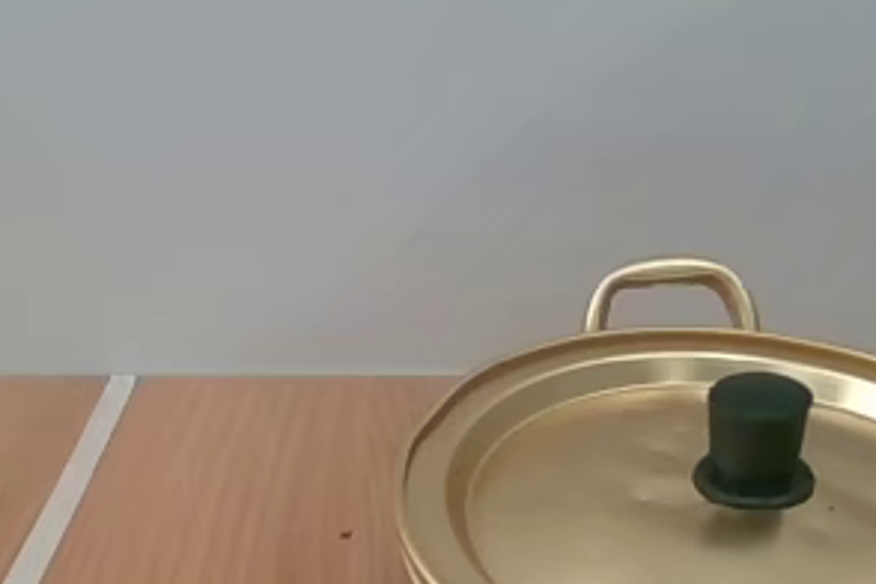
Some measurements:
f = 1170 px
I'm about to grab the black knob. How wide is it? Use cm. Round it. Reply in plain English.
About 2 centimeters.
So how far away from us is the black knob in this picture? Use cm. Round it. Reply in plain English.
26 centimeters or so.
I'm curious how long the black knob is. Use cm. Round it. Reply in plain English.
3 centimeters.
